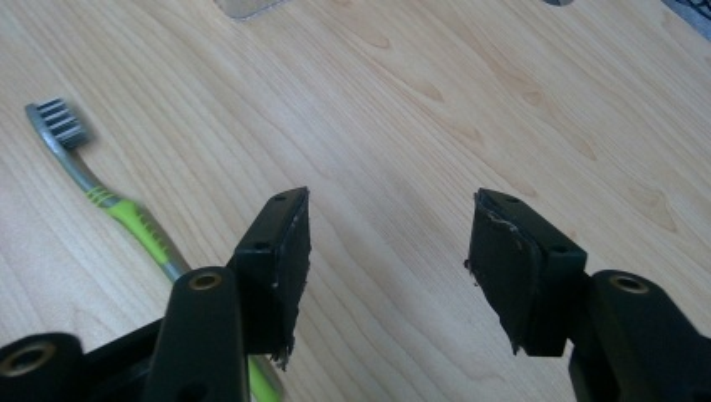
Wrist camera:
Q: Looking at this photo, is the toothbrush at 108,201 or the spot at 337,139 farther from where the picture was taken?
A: The spot at 337,139 is the more distant one.
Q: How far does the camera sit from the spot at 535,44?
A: 27.0 cm, roughly.
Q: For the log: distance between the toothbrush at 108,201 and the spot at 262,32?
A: It's about 13.4 cm.
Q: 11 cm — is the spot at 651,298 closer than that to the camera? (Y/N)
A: Y
